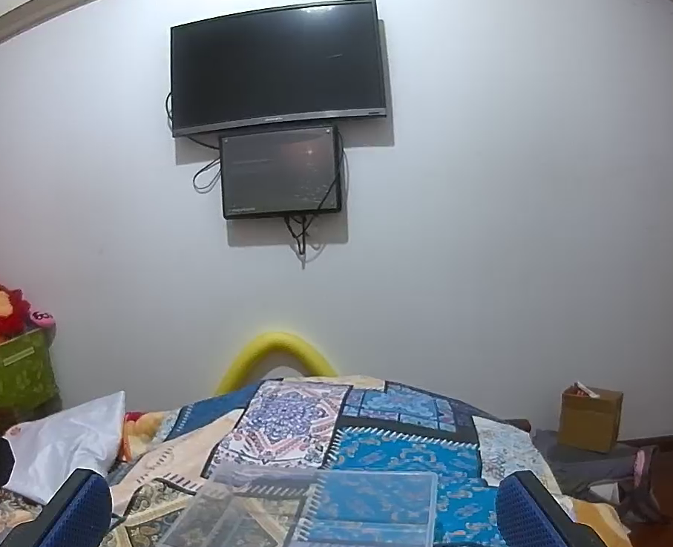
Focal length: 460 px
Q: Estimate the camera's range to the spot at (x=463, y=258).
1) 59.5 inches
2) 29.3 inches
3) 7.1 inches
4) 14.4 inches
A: 1)
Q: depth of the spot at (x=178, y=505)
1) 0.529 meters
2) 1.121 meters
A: 1)
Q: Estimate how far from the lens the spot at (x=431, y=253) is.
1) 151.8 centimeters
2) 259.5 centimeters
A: 1)
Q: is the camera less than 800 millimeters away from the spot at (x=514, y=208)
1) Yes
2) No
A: 2)
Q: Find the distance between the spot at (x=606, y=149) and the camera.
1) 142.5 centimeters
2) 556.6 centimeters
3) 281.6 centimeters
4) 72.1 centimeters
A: 1)
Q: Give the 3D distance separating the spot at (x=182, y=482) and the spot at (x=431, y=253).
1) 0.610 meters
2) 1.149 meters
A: 2)
